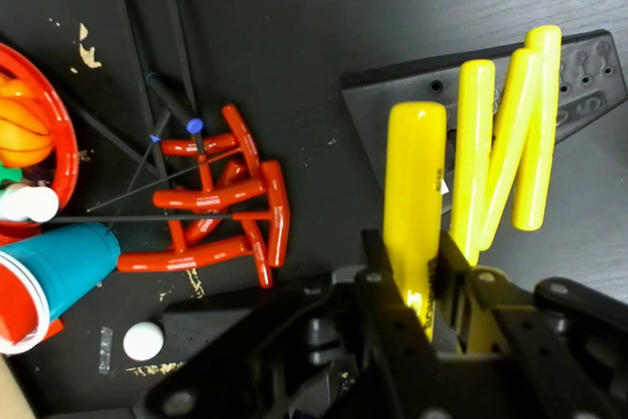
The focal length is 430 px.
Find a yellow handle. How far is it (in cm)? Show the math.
Position in the image: (417, 129)
Edge pixels: (383, 218), (440, 222)
Size in pixels = √((440 − 383)² + (222 − 218)²) = 57 px
Actual size ≈ 2.0 cm
Depth = focal length × actual size / size in pixels = 430 × 2.0 / 57 = 15.1 cm
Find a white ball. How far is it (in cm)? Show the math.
Position in the image: (144, 336)
Edge pixels: (123, 341), (163, 341)
Size in pixels = 163 − 123 = 40 px
Actual size ≈ 4.1 cm
Depth = focal length × actual size / size in pixels = 430 × 4.1 / 40 = 44.1 cm
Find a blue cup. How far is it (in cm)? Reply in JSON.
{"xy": [69, 256], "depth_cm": 39.5}
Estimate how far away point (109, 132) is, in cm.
40.7
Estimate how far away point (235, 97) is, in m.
0.39
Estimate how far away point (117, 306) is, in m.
0.49
